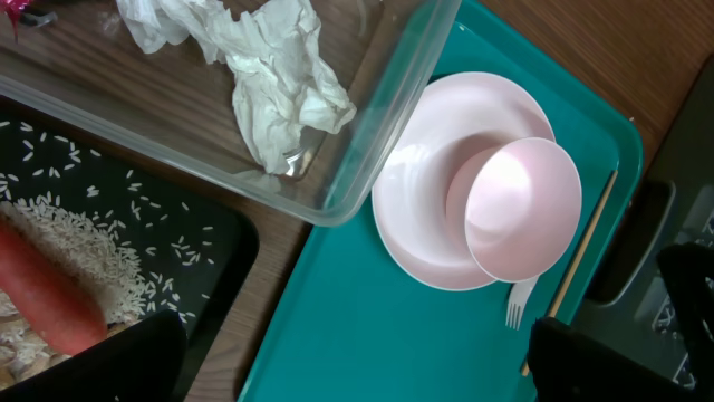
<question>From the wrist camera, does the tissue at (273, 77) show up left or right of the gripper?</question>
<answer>Compared with the jaws, the tissue at (273, 77) is off to the left.</answer>
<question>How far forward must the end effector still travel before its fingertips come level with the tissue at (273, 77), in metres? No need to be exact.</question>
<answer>In the pointing direction, the distance still to close between the jaws and the tissue at (273, 77) is 0.20 m.</answer>
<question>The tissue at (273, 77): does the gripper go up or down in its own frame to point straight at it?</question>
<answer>In the tool frame, the vertical direction toward the tissue at (273, 77) is up.</answer>
